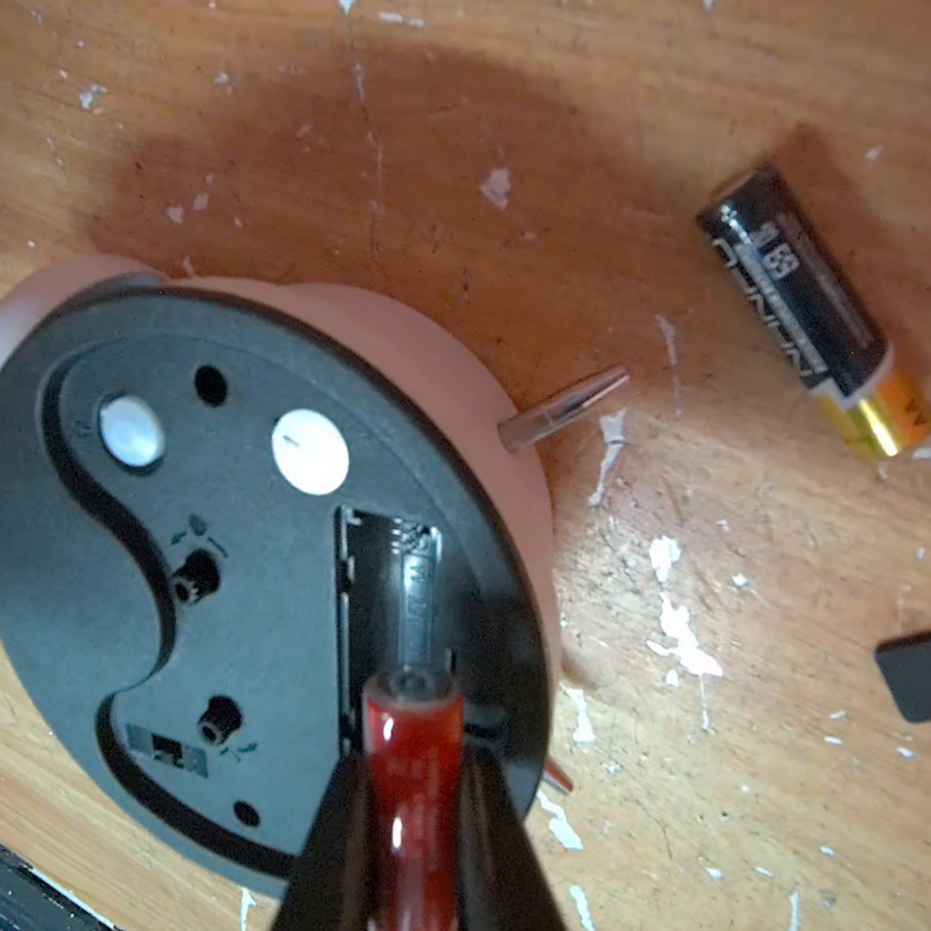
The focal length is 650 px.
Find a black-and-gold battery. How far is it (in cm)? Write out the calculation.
Location: (837, 346)
Endpoints: (729, 186), (905, 452)
Size in the image = √((905 − 729)² + (452 − 186)²) = 319 px
Physical size ≈ 4.9 cm
Distance from the camera = focal length × physical size / size in the image = 650 × 4.9 / 319 = 10.0 cm
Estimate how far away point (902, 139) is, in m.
0.105
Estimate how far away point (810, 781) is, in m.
0.144
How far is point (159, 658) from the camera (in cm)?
12.4
